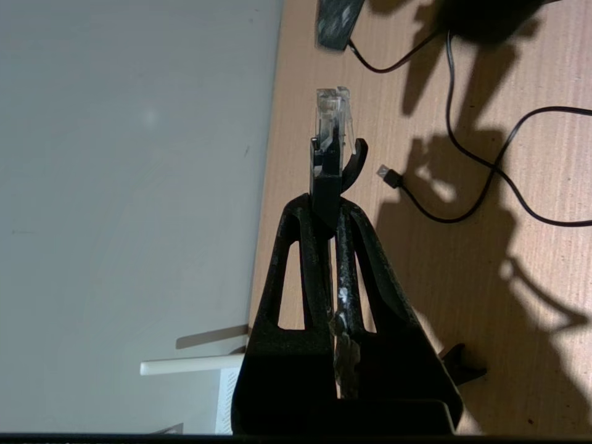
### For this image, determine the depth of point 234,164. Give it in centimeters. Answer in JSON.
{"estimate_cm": 52.0}

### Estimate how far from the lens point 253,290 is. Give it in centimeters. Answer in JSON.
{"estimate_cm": 55.4}

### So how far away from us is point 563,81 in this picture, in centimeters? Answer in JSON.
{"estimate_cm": 35.6}

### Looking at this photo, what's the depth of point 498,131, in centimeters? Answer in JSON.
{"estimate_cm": 39.0}

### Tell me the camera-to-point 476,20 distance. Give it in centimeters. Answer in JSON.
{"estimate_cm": 41.6}

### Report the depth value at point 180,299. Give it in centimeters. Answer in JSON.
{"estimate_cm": 47.7}

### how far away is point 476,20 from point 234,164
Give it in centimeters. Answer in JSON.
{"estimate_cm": 31.4}

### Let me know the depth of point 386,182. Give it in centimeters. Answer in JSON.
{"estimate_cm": 46.4}

